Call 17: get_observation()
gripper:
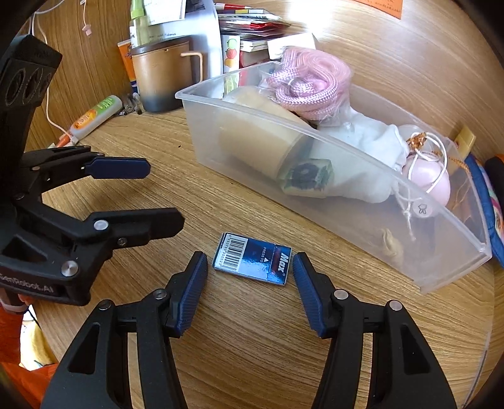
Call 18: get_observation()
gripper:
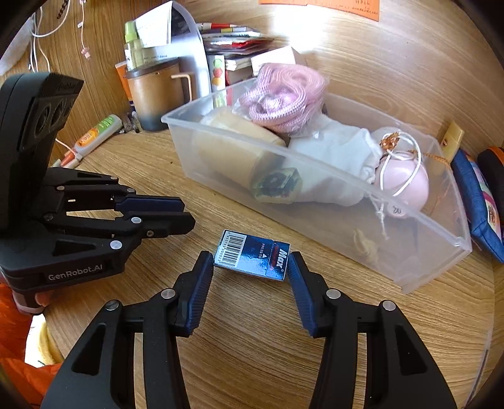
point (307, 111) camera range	154 mm
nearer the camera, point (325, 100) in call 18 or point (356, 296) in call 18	point (356, 296) in call 18
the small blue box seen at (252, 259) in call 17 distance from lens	121 mm
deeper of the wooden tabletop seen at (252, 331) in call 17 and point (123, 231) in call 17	the wooden tabletop seen at (252, 331) in call 17
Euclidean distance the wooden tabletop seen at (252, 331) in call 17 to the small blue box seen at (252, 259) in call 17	46 mm
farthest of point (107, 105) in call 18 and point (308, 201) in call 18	point (107, 105) in call 18
